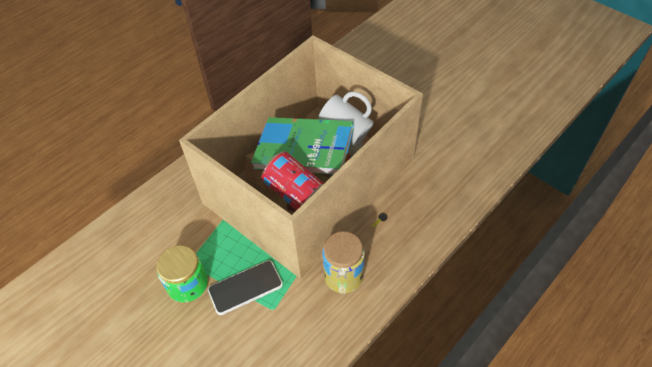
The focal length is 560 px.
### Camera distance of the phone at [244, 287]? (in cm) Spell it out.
one hundred fifteen centimetres

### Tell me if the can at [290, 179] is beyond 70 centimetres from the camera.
yes

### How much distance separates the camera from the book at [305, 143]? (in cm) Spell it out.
one hundred seventeen centimetres

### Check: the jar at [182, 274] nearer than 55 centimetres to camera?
no

